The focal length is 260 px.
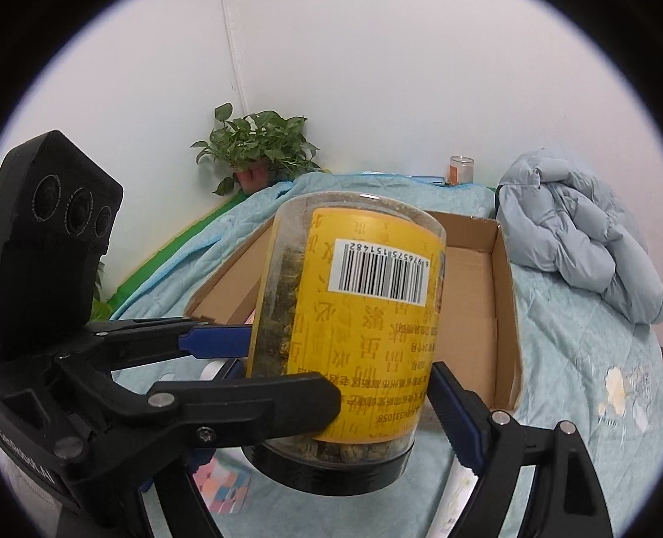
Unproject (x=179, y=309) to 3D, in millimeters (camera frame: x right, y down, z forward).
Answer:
(-284, 72, 425)

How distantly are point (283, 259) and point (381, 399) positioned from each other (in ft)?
0.189

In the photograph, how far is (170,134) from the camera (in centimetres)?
64.6

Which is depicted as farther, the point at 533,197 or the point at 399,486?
the point at 533,197

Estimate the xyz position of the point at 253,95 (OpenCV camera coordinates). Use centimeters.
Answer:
(-30.0, -67.5, 81.6)

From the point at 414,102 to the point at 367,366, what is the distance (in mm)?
846

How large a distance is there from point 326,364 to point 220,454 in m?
0.236

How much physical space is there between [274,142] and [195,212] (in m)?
0.373

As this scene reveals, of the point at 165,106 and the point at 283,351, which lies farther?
the point at 165,106

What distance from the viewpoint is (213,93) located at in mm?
721

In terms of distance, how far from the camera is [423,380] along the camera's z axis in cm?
8.8

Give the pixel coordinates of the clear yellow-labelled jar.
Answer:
[354, 335]

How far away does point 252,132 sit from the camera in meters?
0.757

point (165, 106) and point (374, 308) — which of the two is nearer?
point (374, 308)

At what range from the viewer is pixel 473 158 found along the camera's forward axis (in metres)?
0.694

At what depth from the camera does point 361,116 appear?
2.497 feet

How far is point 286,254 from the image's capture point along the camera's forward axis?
0.090 m

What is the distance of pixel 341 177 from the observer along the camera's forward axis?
0.834 m
